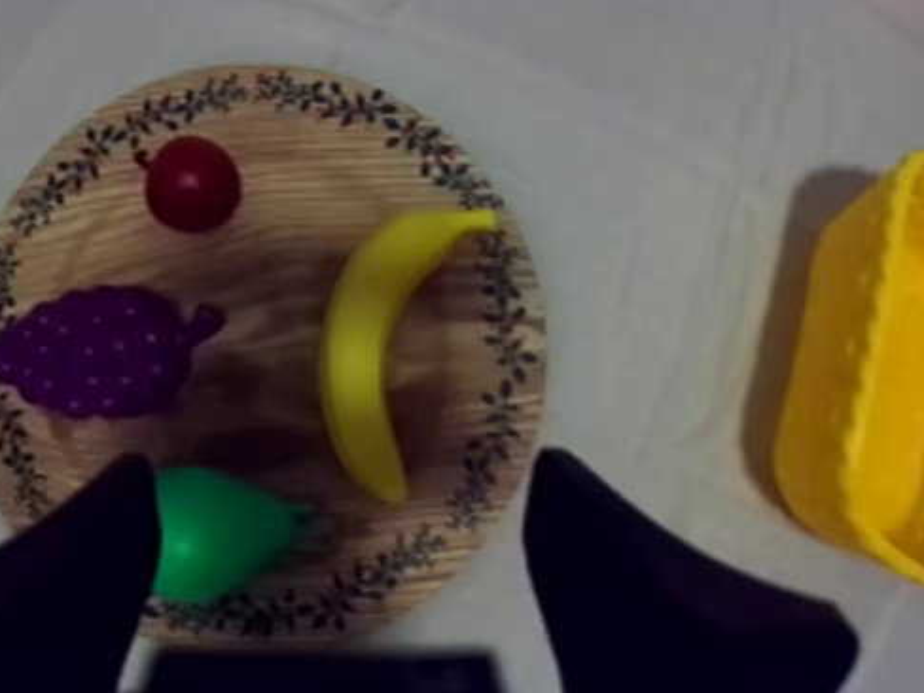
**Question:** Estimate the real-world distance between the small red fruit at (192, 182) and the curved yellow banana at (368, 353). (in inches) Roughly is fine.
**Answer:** Roughly 5 in in a straight line.

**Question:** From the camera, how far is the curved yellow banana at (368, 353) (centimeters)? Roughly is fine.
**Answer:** The camera is 33 cm from the curved yellow banana at (368, 353).

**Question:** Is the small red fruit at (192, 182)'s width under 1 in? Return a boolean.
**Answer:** False

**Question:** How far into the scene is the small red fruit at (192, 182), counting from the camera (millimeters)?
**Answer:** I'd estimate 332 mm.

